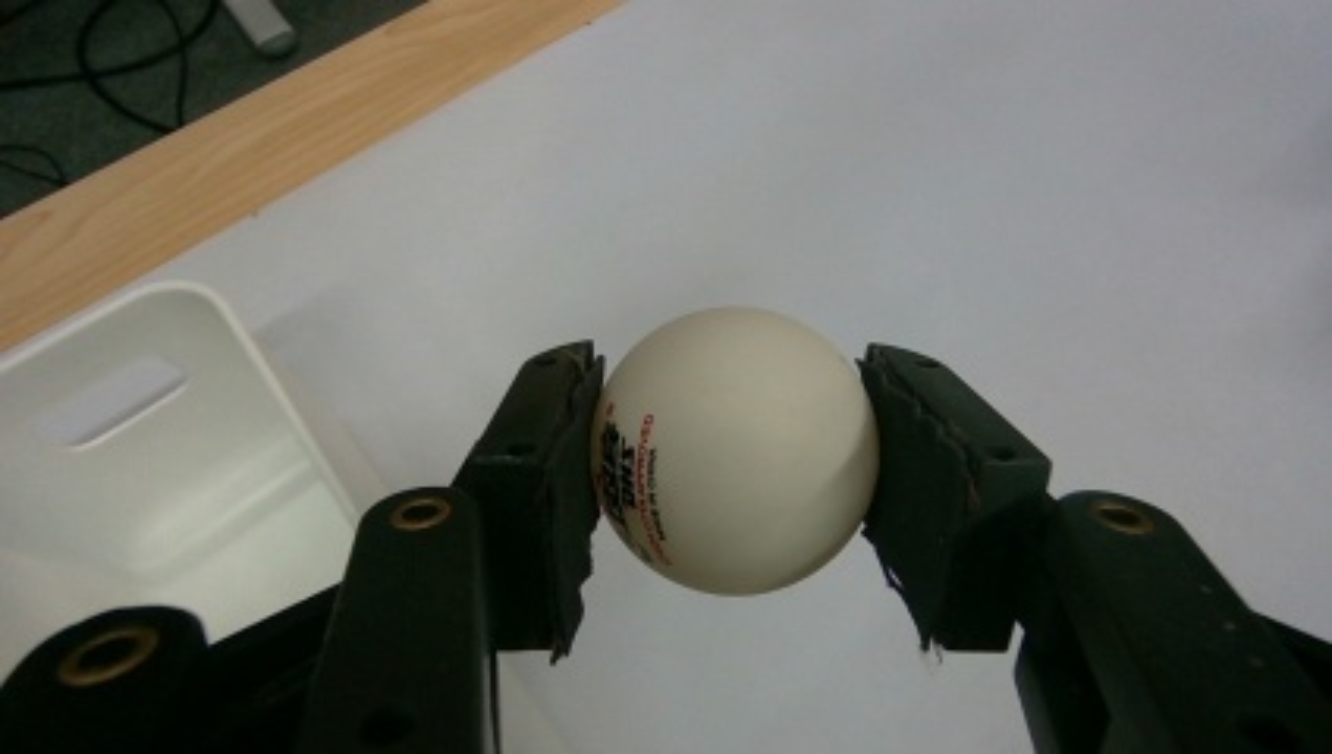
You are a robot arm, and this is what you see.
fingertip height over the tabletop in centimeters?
about 15.6 cm
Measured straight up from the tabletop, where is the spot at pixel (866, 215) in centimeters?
about 0.0 cm
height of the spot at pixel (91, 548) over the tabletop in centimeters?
about 2.2 cm
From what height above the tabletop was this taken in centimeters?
about 26.3 cm
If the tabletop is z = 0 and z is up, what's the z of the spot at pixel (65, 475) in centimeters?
about 4.8 cm
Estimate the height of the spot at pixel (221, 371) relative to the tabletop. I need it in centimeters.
about 5.3 cm
